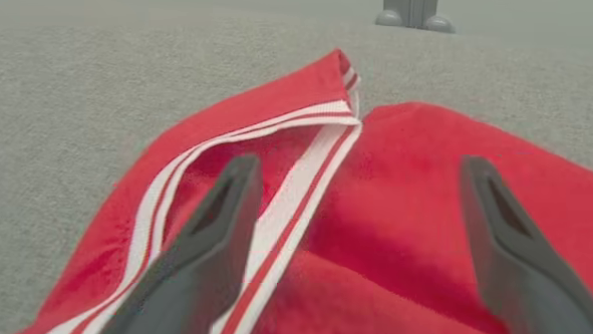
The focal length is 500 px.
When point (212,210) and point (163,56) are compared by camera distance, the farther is point (163,56).
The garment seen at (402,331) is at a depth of 15.8 centimetres.
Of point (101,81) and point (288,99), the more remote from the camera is point (101,81).
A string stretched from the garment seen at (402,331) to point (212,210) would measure 9.3 centimetres.
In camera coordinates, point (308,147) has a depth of 21.9 centimetres.
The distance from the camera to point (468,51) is 33.2 centimetres.
